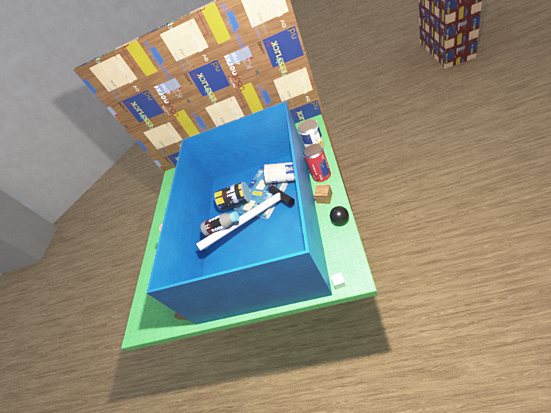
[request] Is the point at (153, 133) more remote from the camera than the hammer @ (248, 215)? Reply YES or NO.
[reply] YES
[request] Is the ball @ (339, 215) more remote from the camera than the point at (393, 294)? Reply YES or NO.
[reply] NO
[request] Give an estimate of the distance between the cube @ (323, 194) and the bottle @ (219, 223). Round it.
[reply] approximately 13 inches
